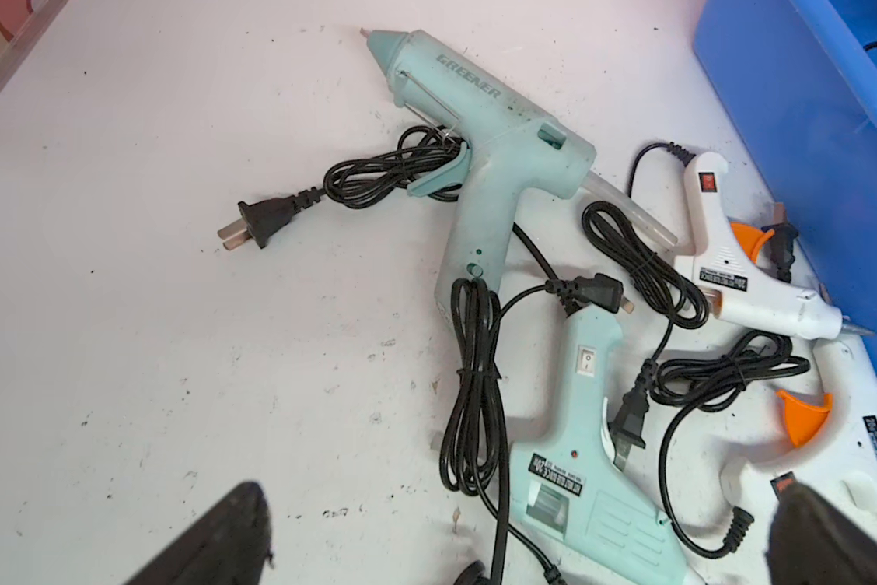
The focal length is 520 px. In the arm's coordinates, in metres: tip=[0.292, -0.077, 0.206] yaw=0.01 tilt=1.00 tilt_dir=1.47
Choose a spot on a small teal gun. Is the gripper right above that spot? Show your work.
Small teal gun: at (574, 495)
Spot straight below the gripper: (452, 526)
Gap right in the image ≈ 0.057 m
Gap up in the image ≈ 0.012 m
Image right, in the arm's axes = (cos(yaw), sin(yaw)) = (cos(0.01), sin(0.01)) = (1.000, 0.010)
Image up, in the arm's axes = (-sin(yaw), cos(yaw)) = (-0.010, 1.000)
Move = gap right × image right + gap up × image up = 0.057 × (1.000, 0.010) + 0.012 × (-0.010, 1.000) = (0.057, 0.013) m
New position = tip + move = (0.292, -0.077) + (0.057, 0.013) = (0.349, -0.064) m
Distance to move = √(0.057² + 0.013²) = 0.058 m
Lined up (within 0.02 m)? 0.058 ≥ 0.02, so no
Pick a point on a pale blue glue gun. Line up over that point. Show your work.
Pale blue glue gun: at (522, 152)
Spot straight below the gripper: (452, 526)
Gap right in the image ≈ 0.030 m
Gap up in the image ≈ 0.189 m
Image right, in the arm's axes = (cos(yaw), sin(yaw)) = (cos(0.01), sin(0.01)) = (1.000, 0.010)
Image up, in the arm's axes = (-sin(yaw), cos(yaw)) = (-0.010, 1.000)
Move = gap right × image right + gap up × image up = 0.030 × (1.000, 0.010) + 0.189 × (-0.010, 1.000) = (0.028, 0.189) m
New position = tip + move = (0.292, -0.077) + (0.028, 0.189) = (0.320, 0.112) m
Distance to move = √(0.028² + 0.189²) = 0.191 m
Lined up already (within 0.02 m)? 0.191 ≥ 0.02, so no
